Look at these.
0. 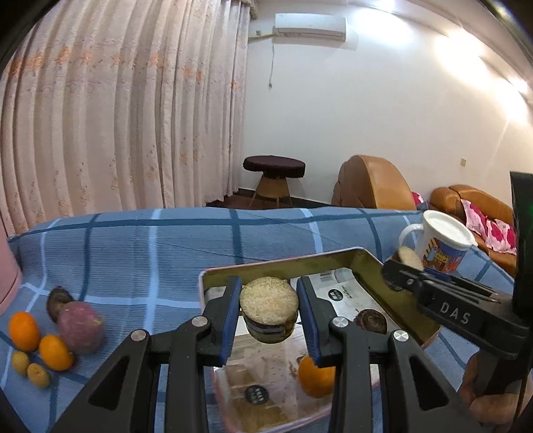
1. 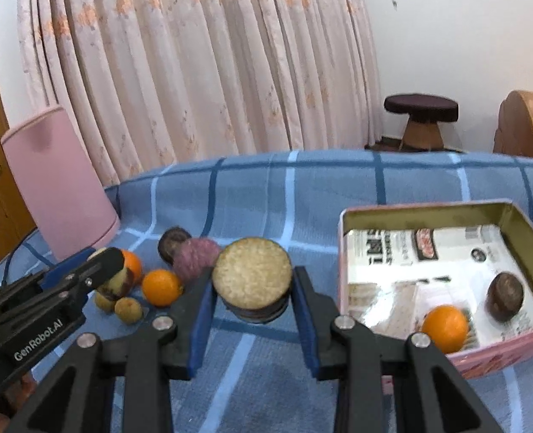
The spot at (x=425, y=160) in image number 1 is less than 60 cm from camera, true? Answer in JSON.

{"answer": true}

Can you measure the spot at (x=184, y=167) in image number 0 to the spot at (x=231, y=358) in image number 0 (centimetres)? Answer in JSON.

{"answer_cm": 157.4}

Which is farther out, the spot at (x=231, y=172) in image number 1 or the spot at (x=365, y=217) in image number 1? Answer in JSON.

{"answer": "spot at (x=231, y=172) in image number 1"}

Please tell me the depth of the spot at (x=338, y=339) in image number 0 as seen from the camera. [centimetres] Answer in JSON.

{"answer_cm": 6.8}

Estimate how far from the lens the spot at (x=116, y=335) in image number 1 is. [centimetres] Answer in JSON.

{"answer_cm": 19.8}

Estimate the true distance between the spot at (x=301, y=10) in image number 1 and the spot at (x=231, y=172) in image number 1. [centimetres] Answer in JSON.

{"answer_cm": 153.6}

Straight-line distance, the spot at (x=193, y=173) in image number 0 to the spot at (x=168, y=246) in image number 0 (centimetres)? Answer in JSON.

{"answer_cm": 156.2}

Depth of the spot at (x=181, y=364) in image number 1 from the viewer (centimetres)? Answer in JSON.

{"answer_cm": 6.4}

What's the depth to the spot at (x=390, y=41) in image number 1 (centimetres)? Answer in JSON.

{"answer_cm": 176.2}

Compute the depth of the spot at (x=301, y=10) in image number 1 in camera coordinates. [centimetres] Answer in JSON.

{"answer_cm": 122.5}

